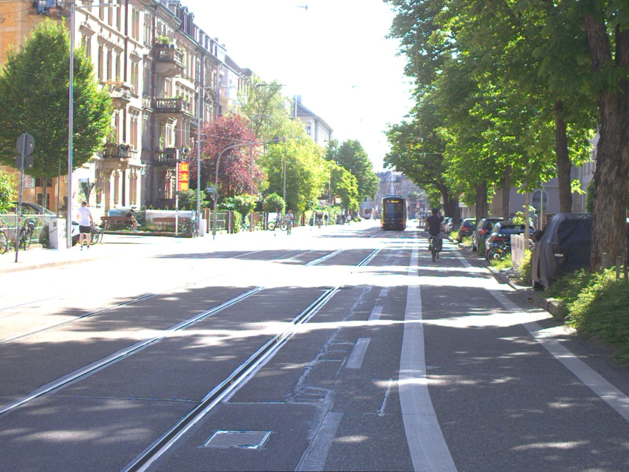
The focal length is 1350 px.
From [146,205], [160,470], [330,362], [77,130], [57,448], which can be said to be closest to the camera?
[160,470]

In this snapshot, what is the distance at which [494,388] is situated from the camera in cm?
1142

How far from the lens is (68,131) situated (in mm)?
56670

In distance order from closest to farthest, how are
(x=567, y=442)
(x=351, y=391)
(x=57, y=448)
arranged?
1. (x=57, y=448)
2. (x=567, y=442)
3. (x=351, y=391)

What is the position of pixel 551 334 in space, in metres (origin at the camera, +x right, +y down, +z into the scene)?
(2.97, 1.23, 16.94)

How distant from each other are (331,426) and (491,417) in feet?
4.38

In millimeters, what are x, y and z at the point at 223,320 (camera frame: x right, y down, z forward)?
(-1185, 1098, 17584)

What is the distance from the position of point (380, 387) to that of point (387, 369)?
1.24m

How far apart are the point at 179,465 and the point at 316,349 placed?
21.2 ft

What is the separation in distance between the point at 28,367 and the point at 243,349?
108 inches

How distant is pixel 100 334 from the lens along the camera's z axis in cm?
1527

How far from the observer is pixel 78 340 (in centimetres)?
1465

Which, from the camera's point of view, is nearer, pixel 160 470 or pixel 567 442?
pixel 160 470

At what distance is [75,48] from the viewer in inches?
2275

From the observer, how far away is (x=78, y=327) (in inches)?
640

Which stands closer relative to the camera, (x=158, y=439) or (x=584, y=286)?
(x=158, y=439)

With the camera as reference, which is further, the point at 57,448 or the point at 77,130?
the point at 77,130

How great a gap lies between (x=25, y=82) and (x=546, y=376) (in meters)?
47.2

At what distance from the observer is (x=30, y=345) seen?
14021mm

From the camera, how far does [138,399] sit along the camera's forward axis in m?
10.5

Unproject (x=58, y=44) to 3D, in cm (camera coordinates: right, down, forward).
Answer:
(-1107, -823, 5822)

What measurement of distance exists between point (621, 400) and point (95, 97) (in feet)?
158

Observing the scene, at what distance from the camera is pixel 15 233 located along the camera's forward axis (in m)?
40.7
